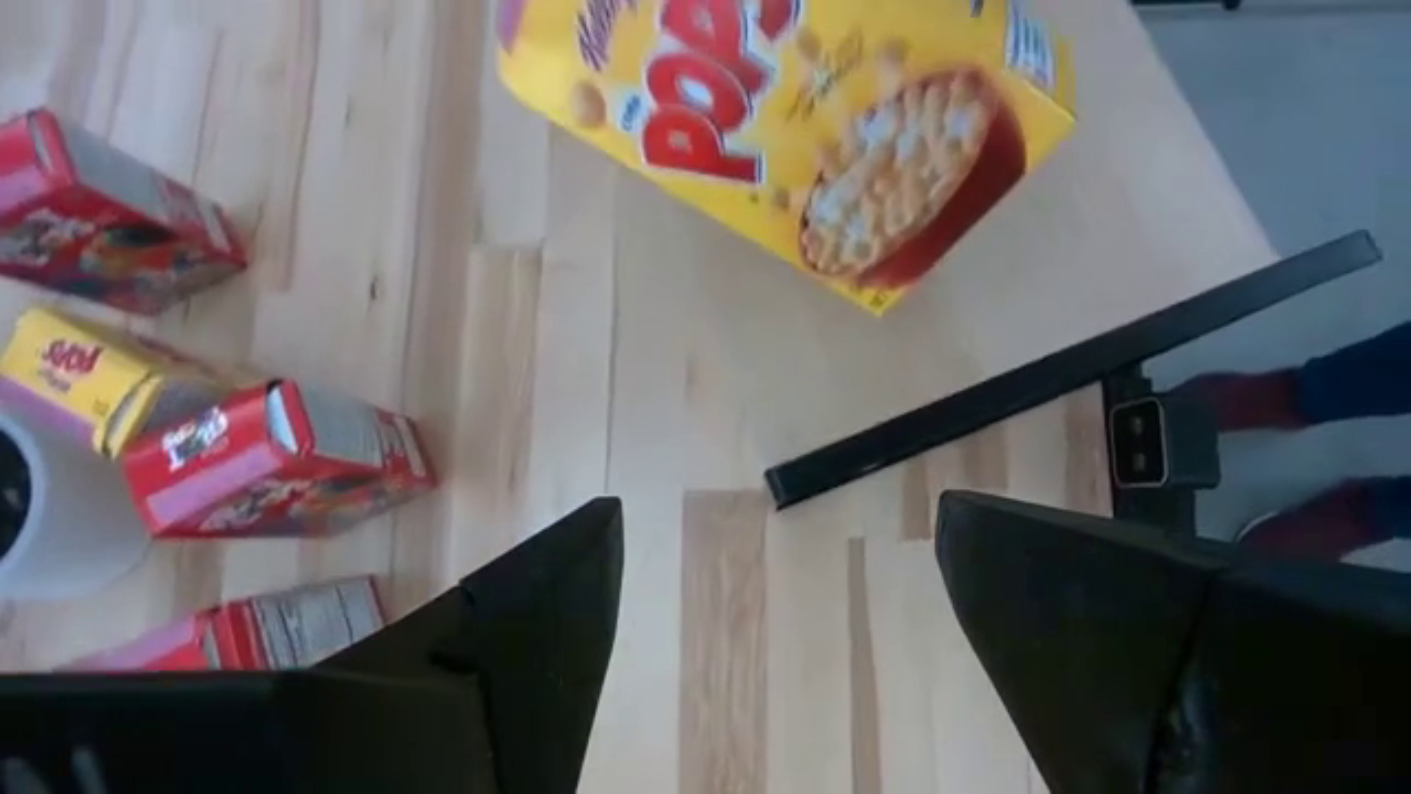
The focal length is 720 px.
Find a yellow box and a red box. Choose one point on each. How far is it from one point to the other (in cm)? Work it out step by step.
Yellow box: at (95, 378), depth ≈ 29.2 cm
Red box: at (292, 462), depth ≈ 29.1 cm
Difference in the image plane ≈ 9.0 cm
Depth difference = 29.2 − 29.1 = 0.1 cm
Distance = √(difference in the image plane² + depth difference²) = √(9.0² + 0.1²) = 9.0 cm
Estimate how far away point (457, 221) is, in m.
0.437
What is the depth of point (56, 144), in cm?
31.8
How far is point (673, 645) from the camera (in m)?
0.385
